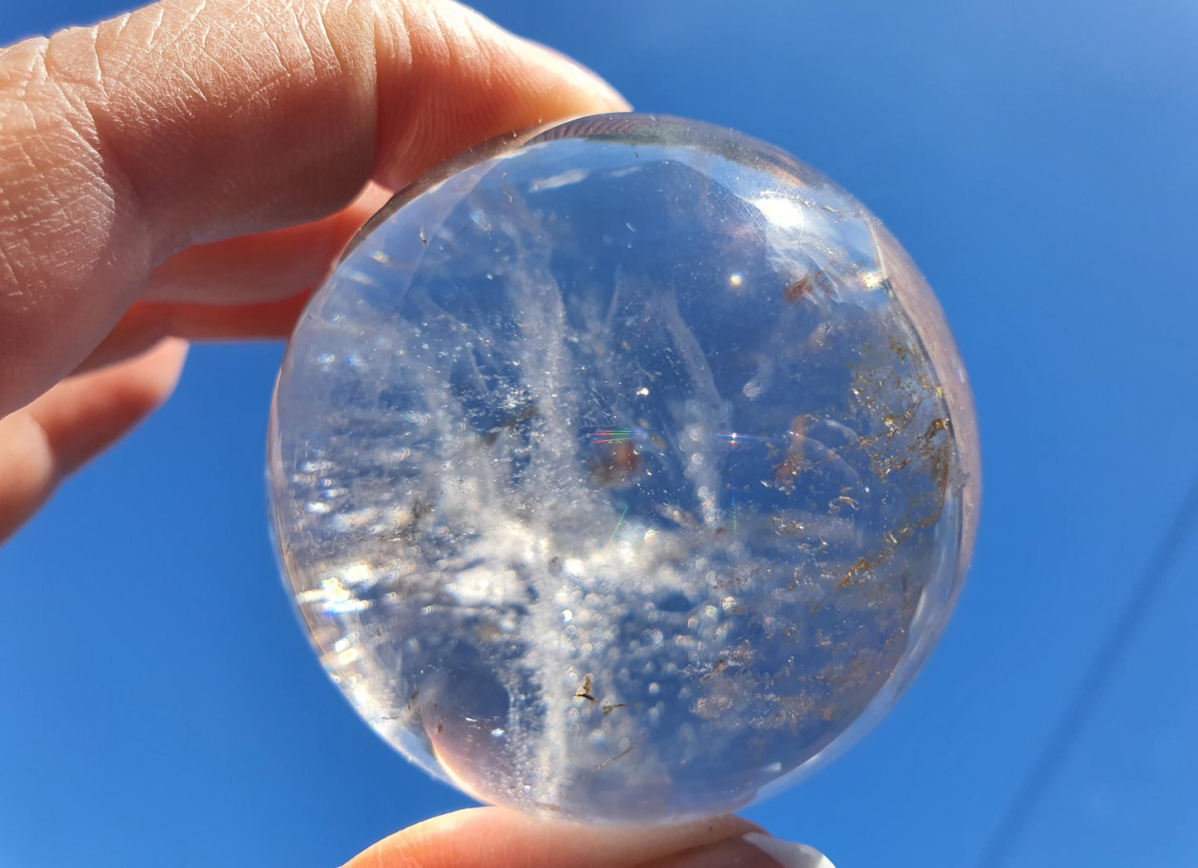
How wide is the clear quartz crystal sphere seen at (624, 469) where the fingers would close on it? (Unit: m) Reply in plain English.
The clear quartz crystal sphere seen at (624, 469) measures 0.055 m across.
